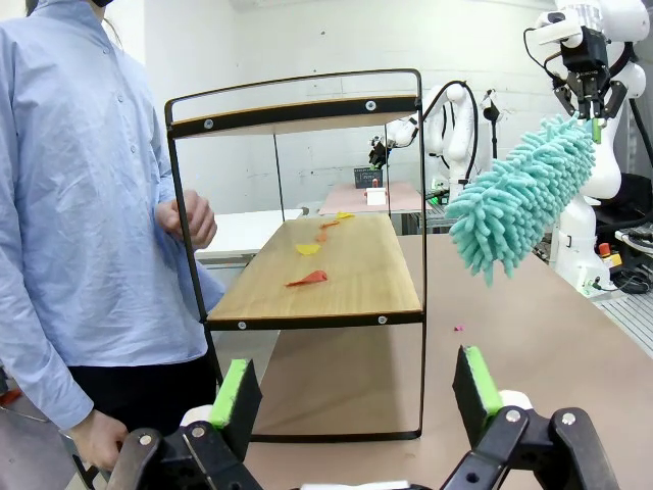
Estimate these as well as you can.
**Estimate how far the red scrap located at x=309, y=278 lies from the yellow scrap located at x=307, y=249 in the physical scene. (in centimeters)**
10.6 cm

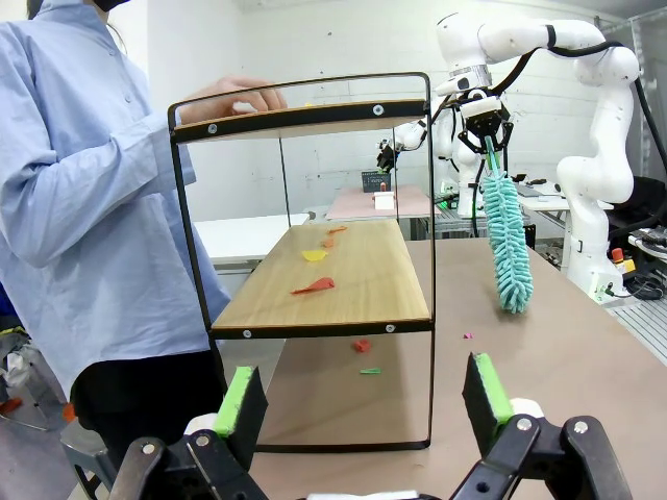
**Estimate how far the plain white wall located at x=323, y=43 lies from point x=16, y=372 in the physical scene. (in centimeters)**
353.6 cm

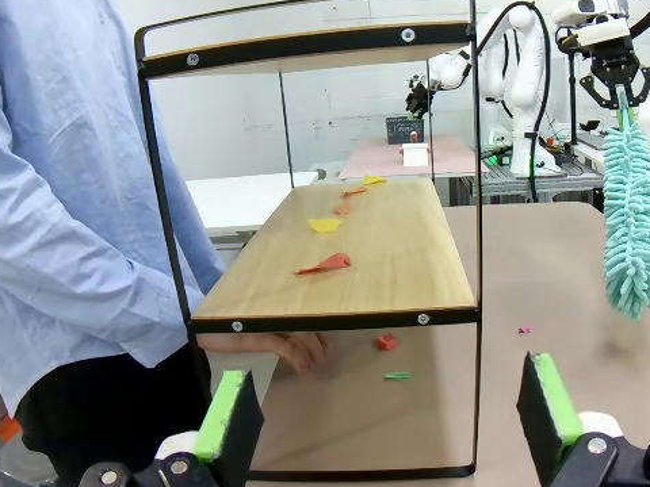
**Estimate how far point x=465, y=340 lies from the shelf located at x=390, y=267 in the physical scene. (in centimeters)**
23.4 cm

